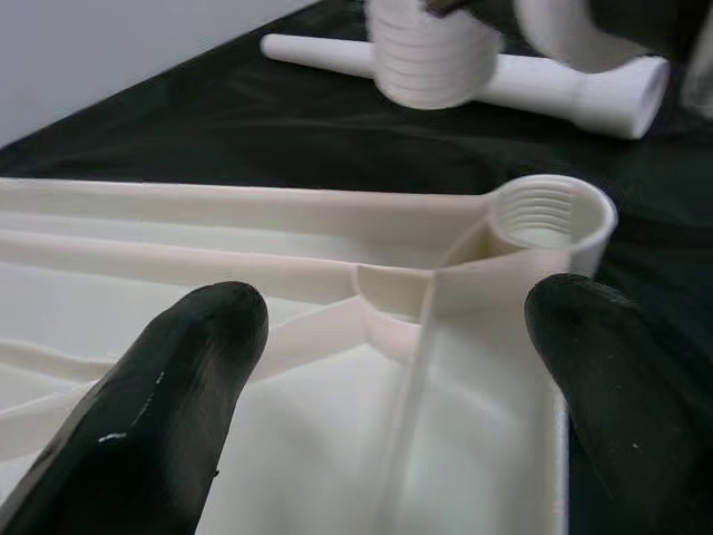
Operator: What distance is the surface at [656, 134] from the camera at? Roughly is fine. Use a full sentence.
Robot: The surface at [656, 134] appears at a camera distance of 326 mm.
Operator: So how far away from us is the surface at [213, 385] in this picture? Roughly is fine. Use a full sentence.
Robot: In this image, the depth of the surface at [213, 385] is roughly 72 mm.
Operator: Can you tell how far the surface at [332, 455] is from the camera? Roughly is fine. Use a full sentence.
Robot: The camera is separated from the surface at [332, 455] by 163 mm.
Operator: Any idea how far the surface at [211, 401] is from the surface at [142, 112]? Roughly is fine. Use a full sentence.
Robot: Between the surface at [211, 401] and the surface at [142, 112], the distance is 527 mm.
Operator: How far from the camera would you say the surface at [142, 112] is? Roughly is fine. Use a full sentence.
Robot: The z-distance from the camera to the surface at [142, 112] is 507 mm.
